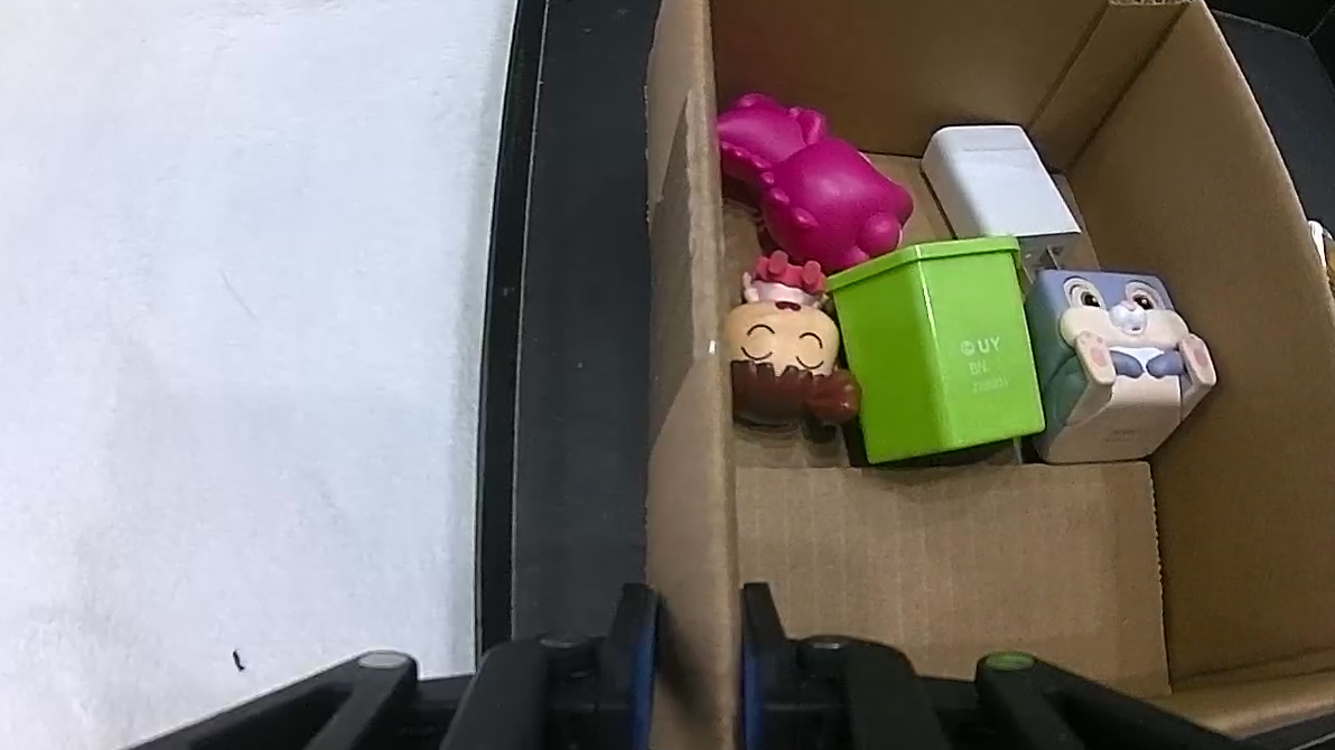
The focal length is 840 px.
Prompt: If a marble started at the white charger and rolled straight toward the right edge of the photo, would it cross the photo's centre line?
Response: No.

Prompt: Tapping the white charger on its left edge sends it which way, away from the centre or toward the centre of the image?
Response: Away from the centre.

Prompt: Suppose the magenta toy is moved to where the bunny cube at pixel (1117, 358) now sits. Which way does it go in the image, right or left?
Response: Right.

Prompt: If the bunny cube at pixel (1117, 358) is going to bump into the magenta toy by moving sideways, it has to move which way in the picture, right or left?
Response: Left.

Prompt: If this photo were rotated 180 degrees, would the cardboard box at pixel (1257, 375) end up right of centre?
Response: No.

